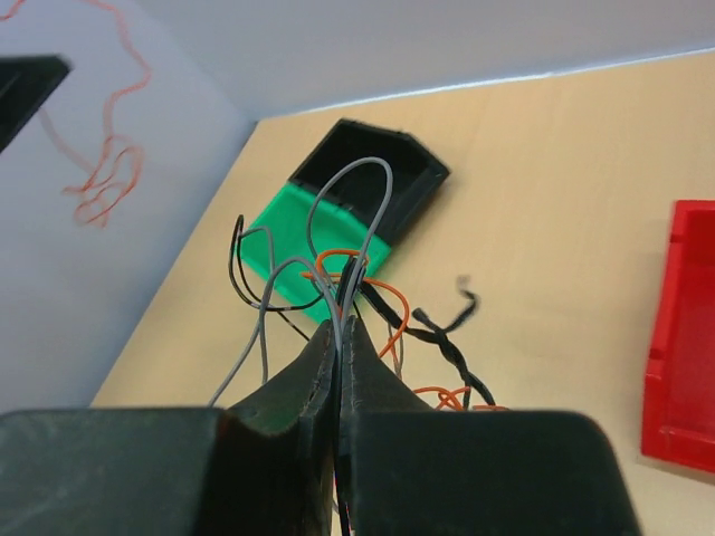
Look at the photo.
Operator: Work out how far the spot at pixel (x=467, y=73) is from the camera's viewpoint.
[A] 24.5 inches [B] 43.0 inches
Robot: [A] 24.5 inches
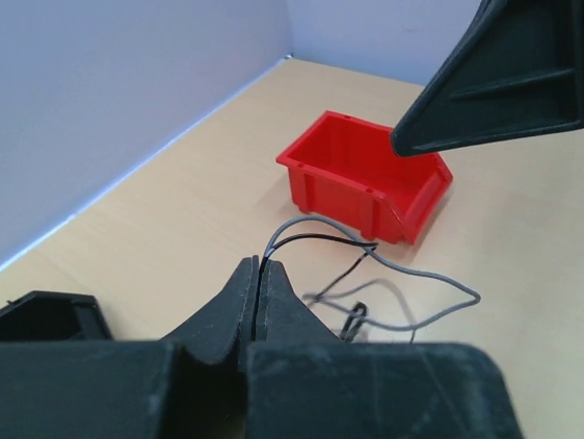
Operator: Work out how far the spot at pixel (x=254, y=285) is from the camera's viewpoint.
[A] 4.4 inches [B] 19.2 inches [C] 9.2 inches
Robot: [A] 4.4 inches
